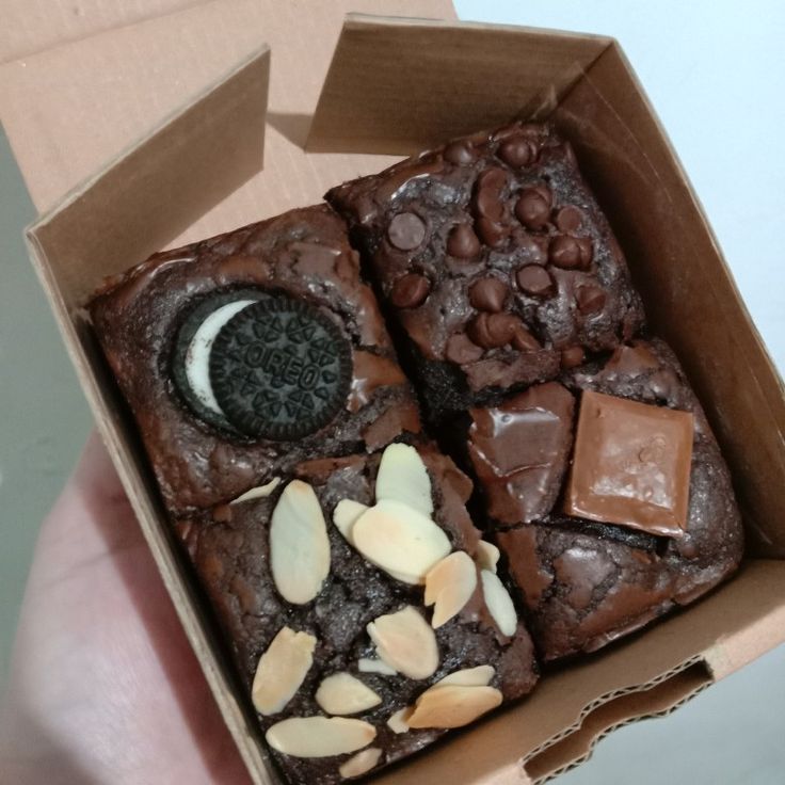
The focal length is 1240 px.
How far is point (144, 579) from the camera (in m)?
0.27
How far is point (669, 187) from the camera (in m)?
0.24
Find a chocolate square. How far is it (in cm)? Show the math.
Position in the image: (631, 465)
Edge pixels: (599, 393), (660, 534)
Size in the image = sqrt((660 - 599)**2 + (534 - 393)**2) = 154 px
Real size ~ 2.9 cm
Distance from the camera = focal length * real size / size in the image = 1240 * 2.9 / 154 = 23.4 cm
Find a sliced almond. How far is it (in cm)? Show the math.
Position in the image: (299, 544)
Edge pixels: (298, 480), (300, 604)
Size in the image = sqrt((300 - 298)**2 + (604 - 480)**2) = 124 px
Real size ~ 2.2 cm
Distance from the camera = focal length * real size / size in the image = 1240 * 2.2 / 124 = 22.0 cm
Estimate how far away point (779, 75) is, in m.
0.31
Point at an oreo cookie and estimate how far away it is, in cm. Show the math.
Position in the image: (279, 369)
Edge pixels: (243, 434), (315, 307)
Size in the image = sqrt((315 - 243)**2 + (434 - 307)**2) = 146 px
Real size ~ 2.7 cm
Distance from the camera = focal length * real size / size in the image = 1240 * 2.7 / 146 = 22.9 cm
